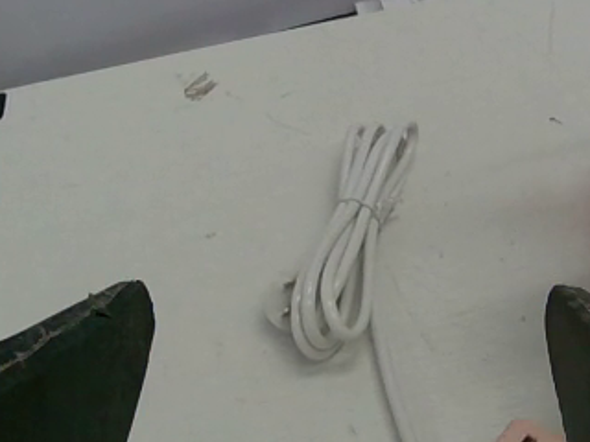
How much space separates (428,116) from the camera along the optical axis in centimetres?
51.0

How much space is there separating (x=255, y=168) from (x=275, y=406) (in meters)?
0.179

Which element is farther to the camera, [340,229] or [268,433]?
[340,229]

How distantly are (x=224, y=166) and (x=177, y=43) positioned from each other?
0.174 m

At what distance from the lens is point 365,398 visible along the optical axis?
0.379 metres

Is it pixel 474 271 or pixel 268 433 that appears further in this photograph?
pixel 474 271

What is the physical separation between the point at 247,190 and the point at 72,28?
0.230 meters

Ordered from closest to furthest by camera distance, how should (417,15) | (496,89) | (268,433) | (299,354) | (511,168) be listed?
(268,433) → (299,354) → (511,168) → (496,89) → (417,15)

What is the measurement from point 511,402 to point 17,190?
36.3 centimetres

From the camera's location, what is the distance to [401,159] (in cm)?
46.8

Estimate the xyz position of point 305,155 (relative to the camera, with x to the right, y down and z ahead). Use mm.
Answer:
(8, -45, 503)

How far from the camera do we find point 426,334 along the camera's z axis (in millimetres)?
397

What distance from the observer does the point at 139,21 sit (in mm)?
608

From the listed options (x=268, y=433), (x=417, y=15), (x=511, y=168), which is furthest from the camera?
(x=417, y=15)

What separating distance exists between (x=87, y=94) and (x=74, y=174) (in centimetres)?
8.7

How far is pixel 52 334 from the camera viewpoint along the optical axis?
0.379 feet

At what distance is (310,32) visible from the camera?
595 mm

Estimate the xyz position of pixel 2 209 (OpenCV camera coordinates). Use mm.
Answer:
(-198, -8, 516)

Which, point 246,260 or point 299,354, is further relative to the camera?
point 246,260

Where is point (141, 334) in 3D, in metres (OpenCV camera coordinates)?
(-0.031, 0.023, 0.151)

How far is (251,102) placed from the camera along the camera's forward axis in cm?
54.9

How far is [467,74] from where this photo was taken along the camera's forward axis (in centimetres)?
53.2

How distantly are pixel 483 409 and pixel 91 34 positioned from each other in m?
0.437
